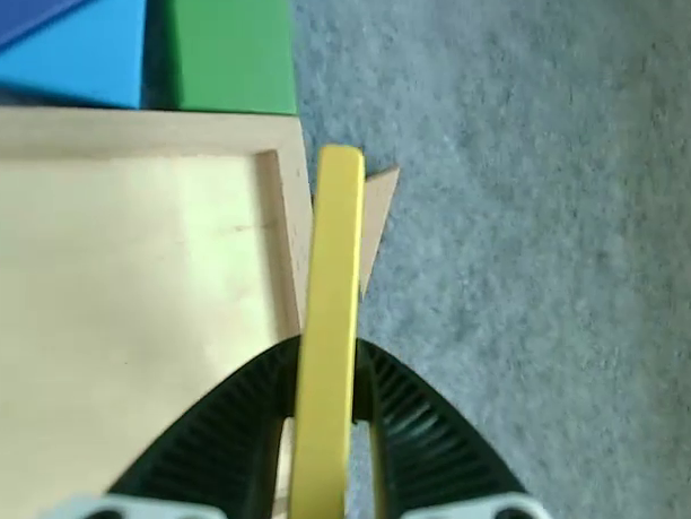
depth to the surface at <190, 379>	138mm.
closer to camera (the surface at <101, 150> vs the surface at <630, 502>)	The surface at <101, 150>.
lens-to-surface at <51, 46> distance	115mm.
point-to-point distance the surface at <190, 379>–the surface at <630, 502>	251mm.
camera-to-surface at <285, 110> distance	147mm.
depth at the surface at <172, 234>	136mm.
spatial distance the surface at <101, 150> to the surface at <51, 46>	24mm.
